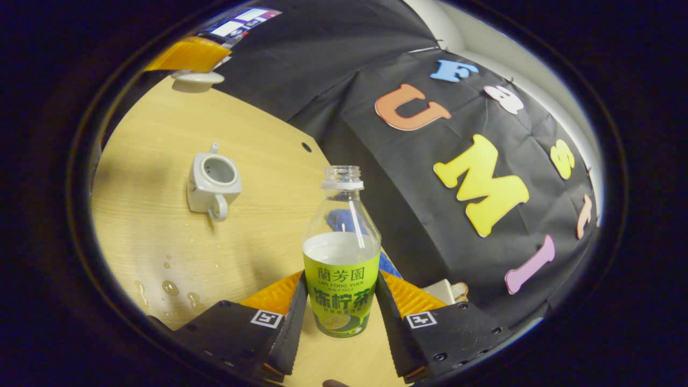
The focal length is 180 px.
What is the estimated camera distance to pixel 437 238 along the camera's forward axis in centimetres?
53.5

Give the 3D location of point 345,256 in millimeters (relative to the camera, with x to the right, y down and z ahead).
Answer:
(0, 40, 100)

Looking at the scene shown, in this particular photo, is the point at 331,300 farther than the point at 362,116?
No

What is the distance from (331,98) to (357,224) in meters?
0.966

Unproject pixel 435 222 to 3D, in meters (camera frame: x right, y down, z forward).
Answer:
(0.319, 0.098, 0.550)

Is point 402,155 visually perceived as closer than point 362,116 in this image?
Yes

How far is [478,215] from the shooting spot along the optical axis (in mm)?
489

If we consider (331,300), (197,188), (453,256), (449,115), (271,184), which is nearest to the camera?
(331,300)

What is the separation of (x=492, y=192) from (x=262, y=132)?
87.1cm

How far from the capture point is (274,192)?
361 mm

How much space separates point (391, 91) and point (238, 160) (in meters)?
0.828

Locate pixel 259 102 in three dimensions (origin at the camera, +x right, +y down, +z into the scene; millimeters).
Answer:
(-488, -612, 752)

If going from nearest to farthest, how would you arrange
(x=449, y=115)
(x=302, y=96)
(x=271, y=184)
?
(x=271, y=184)
(x=449, y=115)
(x=302, y=96)

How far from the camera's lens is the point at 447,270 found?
1.617ft

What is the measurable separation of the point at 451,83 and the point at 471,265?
1038mm

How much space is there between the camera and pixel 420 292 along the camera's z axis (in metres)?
0.091

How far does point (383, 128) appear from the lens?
699 mm

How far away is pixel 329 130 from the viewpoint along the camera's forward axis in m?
0.816

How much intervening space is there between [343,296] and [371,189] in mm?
589

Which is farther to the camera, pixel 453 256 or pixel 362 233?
pixel 453 256

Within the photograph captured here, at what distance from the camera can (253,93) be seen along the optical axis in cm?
72.9

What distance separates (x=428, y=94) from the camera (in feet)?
2.171

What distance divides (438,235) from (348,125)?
2.194 ft
